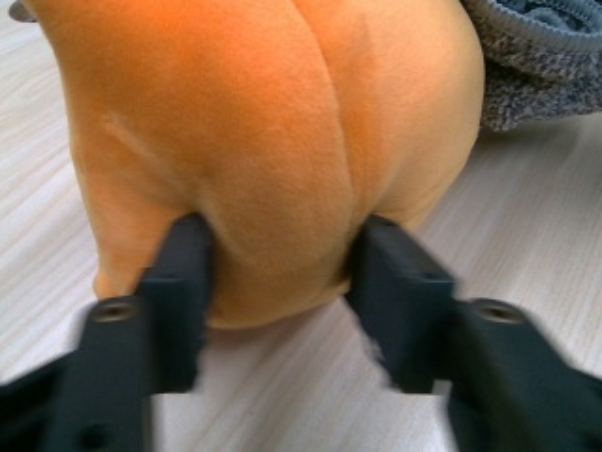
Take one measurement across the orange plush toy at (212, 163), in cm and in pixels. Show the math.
True size ≈ 10.2 cm
Endpoints: (76, 163), (463, 163)
Size in pixels = 463 − 76 = 387 px
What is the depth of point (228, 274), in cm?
9.3
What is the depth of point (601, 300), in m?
0.150
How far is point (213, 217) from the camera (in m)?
0.087
